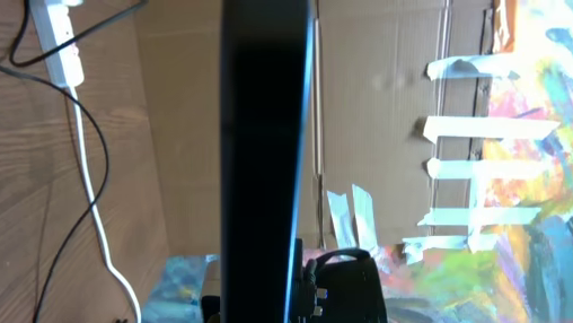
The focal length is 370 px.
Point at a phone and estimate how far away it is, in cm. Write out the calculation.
Position in the image: (266, 169)
Edges: (221, 203), (297, 203)
Apparent span = 297 - 221 = 76 px
Physical span: about 1.0 cm
Depth = focal length * physical span / apparent span = 370 * 1.0 / 76 = 4.9 cm
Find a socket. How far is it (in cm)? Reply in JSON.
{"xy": [59, 34], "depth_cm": 49.4}
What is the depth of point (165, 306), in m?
1.122
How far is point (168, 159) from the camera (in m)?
0.992
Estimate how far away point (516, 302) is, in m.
1.092
